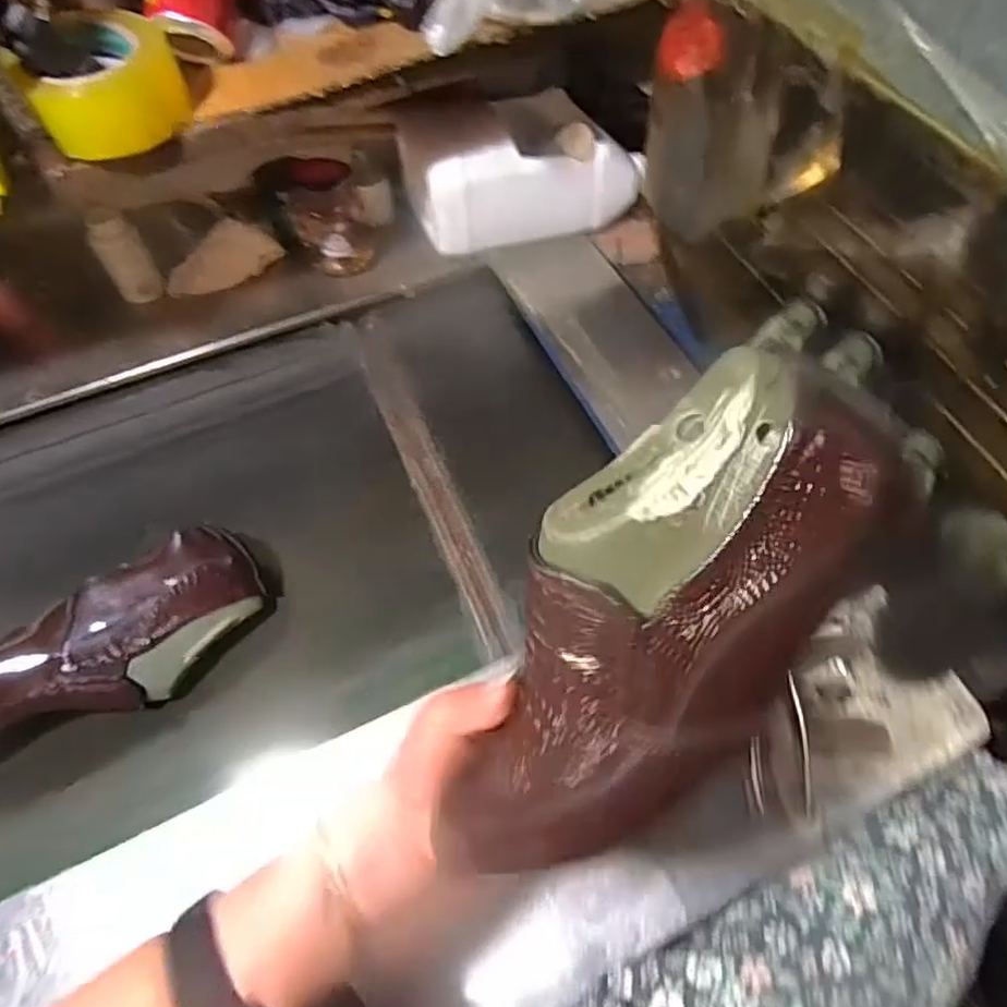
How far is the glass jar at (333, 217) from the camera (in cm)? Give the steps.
Opposite edges: (306, 159), (344, 277)
Real size ≈ 14.5 cm
Size in pixels = √((344 - 306)² + (277 - 159)²) = 124 px
Focal length ≈ 690 px
Distance = focal length × real size / size in pixels = 690 × 14.5 / 124 = 80.7 cm
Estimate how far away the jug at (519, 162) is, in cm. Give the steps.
Opposite edges: (409, 203), (642, 162)
Real size ≈ 29.9 cm
Size in pixels = √((642 - 409)² + (203 - 162)²) = 237 px
Distance = focal length × real size / size in pixels = 690 × 29.9 / 237 = 87.1 cm
